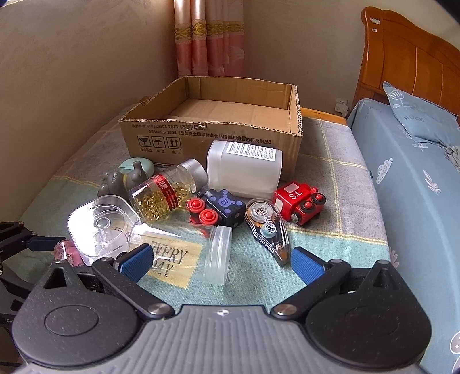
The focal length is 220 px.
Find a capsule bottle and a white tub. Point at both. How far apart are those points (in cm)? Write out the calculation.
Capsule bottle: pixel (161, 192), depth ~ 22.8 cm
White tub: pixel (244, 170), depth ~ 23.5 cm
Offset across the image ~ 9.5 cm
Depth offset = 23.5 - 22.8 = 0.7 cm
Straight-line distance = sqrt(offset across the image**2 + depth offset**2) = sqrt(9.5**2 + 0.7**2) = 9.5 cm
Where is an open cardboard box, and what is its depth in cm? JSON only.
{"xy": [218, 126], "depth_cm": 24.9}
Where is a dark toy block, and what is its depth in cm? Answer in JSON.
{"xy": [221, 207], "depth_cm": 22.5}
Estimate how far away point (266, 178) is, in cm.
23.6
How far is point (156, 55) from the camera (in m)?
0.581
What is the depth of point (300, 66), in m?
1.103
